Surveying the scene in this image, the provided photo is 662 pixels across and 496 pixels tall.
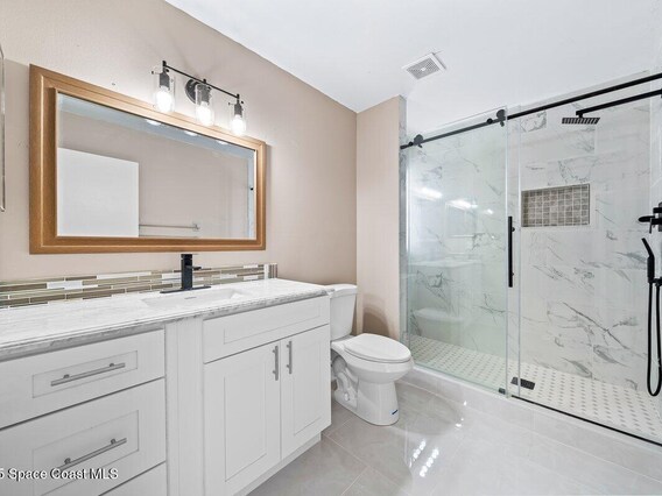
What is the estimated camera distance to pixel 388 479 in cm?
135

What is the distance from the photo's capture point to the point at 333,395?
80.2 inches

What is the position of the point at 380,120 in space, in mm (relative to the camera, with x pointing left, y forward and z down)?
(-447, 2465, -1153)

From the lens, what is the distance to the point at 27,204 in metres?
1.11

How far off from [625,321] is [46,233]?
359 centimetres

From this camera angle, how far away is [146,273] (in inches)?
54.5

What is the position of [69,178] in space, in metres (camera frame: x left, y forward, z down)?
(1.14, 1.20, -0.30)

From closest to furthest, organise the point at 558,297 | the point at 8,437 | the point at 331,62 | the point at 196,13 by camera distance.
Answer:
the point at 8,437 → the point at 196,13 → the point at 331,62 → the point at 558,297

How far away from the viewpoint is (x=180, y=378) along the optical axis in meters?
0.98

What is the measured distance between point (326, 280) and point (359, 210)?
0.76 meters

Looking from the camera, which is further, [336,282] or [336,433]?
[336,282]

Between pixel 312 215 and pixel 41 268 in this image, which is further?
pixel 312 215

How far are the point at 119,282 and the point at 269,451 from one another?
1.05m

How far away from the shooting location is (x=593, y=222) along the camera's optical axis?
219 cm

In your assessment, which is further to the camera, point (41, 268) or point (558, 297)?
point (558, 297)

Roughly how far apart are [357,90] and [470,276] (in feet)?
5.99

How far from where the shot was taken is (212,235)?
1.65 metres

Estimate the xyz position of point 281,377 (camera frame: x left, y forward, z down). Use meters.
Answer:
(0.24, 1.31, 0.62)

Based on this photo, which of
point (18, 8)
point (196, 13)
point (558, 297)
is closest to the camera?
point (18, 8)

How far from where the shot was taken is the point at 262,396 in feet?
4.06

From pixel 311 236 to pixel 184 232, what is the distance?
0.94 meters

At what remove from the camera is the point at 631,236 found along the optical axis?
6.67 feet

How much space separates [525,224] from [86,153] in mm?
3149
